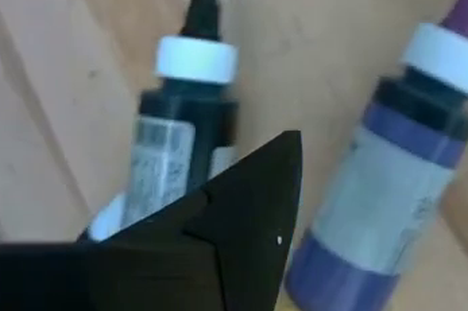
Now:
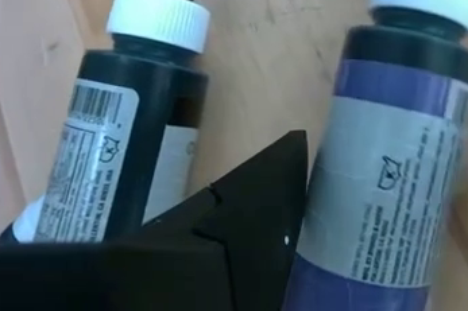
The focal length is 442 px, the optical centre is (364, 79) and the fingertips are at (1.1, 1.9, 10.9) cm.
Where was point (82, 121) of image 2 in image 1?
[151, 150]
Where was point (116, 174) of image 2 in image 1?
[183, 190]
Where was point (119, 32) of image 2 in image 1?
[168, 76]
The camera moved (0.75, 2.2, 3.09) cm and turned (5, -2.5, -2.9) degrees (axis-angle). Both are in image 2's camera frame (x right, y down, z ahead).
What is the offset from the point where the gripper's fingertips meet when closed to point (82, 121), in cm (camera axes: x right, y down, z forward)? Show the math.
Same point in image 1: (151, 150)
Lens distortion: small
With the camera's turn undone = (151, 150) rotated by (-5, 2.5, 2.9) degrees = (167, 178)
Shift in x = 167 - 82 = 85 px
Pixels from centre = 167 - 364 = -197 px
Depth = (focal length * move right - pixels from centre * move ahead) / shift = (442 * 0.75 - (-197) * 3.09) / 85 = (331.5 - (-608.73)) / 85 = 940.23 / 85 = 11.1 cm
Right of the camera = (x - centre x) * depth / focal length = (82 - 364) * 11.1 / 442 = -7.1 cm
Down from the camera = (y - centre y) * depth / focal length = (121 - 79) * 11.1 / 442 = 1.1 cm
From the fingertips = (right, down, depth) - fingertips = (-7.1, 1.1, 11.1) - (1.1, 1.9, 10.9) = (-8.2, -0.8, 0.2) cm
Between the fingers? no
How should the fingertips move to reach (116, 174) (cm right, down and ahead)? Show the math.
Same point in image 1: (183, 190)
Lens distortion: small
With the camera's turn undone = (183, 190) rotated by (-5, 2.5, 2.9) degrees = (195, 221)
Shift in x = 195 - 116 = 79 px
Pixels from centre = 195 - 364 = -169 px
Depth = (focal length * move right - pixels from centre * move ahead) / shift = (442 * 0.75 - (-169) * 3.09) / 79 = (331.5 - (-522.21)) / 79 = 853.71 / 79 = 10.8 cm
Right of the camera = (x - centre x) * depth / focal length = (116 - 364) * 10.8 / 442 = -6.1 cm
Down from the camera = (y - centre y) * depth / focal length = (174 - 79) * 10.8 / 442 = 2.3 cm
From the fingertips = (right, down, depth) - fingertips = (-6.1, 2.3, 10.8) - (1.1, 1.9, 10.9) = (-7.2, 0.4, -0.1) cm
Between the fingers? no
